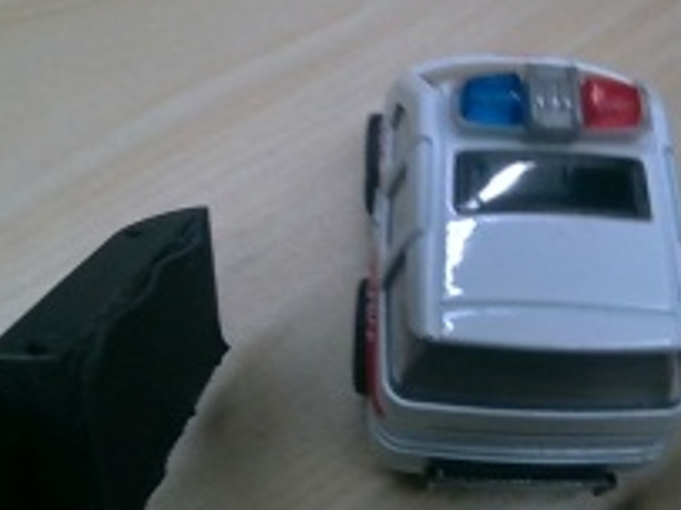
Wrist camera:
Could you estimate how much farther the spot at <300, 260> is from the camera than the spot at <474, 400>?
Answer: 33 millimetres.
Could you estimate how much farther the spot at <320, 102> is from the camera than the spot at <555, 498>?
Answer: 31 millimetres.
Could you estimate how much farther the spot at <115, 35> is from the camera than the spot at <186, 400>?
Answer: 58 millimetres.
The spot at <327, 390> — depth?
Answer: 107 millimetres.
